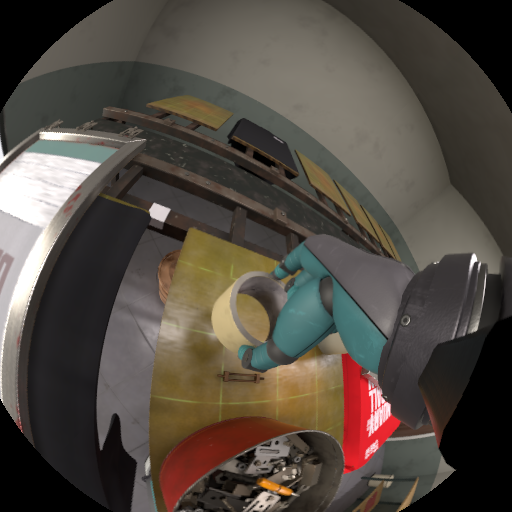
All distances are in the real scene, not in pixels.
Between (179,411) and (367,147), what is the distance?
2727 mm

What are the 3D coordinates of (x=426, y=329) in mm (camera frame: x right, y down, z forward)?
(42, 18, 26)

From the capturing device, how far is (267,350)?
9.6 centimetres

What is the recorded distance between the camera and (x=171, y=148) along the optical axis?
1.580ft

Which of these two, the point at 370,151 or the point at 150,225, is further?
the point at 370,151

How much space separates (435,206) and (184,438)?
4.119 meters

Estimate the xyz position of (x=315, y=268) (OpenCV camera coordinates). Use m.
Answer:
(0.034, 0.007, 0.098)

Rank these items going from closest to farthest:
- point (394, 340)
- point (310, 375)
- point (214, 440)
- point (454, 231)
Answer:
1. point (394, 340)
2. point (214, 440)
3. point (310, 375)
4. point (454, 231)

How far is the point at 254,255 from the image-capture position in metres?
0.368

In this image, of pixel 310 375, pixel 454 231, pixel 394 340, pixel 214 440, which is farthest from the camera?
pixel 454 231

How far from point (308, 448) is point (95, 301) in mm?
382

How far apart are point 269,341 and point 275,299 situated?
10.2 centimetres

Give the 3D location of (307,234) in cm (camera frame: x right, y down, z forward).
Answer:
(16.6, -6.9, 55.0)

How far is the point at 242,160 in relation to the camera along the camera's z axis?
0.627 meters

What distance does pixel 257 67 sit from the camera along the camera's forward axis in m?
1.065

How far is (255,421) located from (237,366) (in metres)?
0.091

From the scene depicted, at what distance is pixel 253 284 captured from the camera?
7.66 inches

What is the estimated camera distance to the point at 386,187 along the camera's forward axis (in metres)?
2.116

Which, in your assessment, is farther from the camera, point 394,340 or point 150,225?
point 150,225

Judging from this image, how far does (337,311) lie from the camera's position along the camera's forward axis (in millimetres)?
65

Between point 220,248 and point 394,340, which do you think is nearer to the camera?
point 394,340

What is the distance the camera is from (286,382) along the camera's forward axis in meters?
0.251

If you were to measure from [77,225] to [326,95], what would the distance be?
7.508 feet
